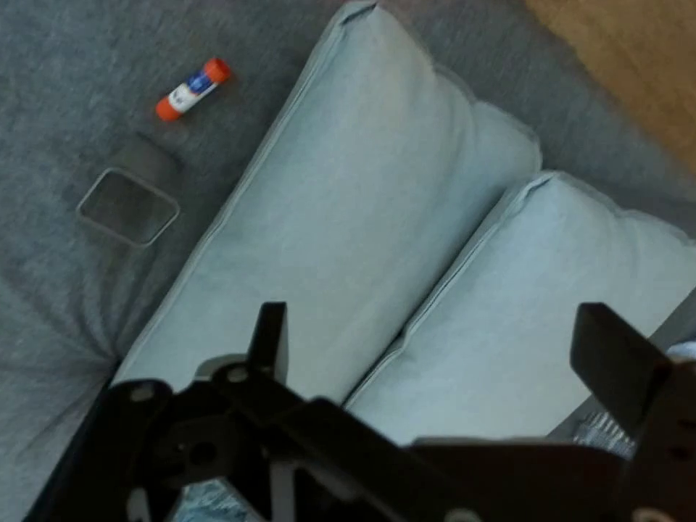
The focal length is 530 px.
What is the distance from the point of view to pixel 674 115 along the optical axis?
4.908 feet

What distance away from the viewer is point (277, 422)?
0.092 metres

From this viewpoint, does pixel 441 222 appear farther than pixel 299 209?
Yes

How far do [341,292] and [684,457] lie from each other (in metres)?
0.580

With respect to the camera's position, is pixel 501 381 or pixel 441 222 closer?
pixel 441 222

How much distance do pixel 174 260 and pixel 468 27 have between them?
54.0cm

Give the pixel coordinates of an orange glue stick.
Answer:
[192,90]

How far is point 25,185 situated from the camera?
0.686 meters

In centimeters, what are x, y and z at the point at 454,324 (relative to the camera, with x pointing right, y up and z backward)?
(13.6, -8.1, -68.1)

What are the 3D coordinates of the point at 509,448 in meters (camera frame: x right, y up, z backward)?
(0.029, -0.033, -0.095)

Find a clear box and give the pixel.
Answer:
(129, 206)

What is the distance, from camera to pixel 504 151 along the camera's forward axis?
69.4 cm

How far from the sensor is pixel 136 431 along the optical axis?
0.309ft

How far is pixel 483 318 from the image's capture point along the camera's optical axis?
66.7 centimetres

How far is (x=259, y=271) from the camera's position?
2.087 ft

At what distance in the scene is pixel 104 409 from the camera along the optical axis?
10.0 centimetres

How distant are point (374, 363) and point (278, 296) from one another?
0.196 m

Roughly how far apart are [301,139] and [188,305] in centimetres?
26.6

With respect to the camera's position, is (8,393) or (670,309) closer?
(670,309)

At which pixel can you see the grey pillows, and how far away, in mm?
(357, 239), 627 mm
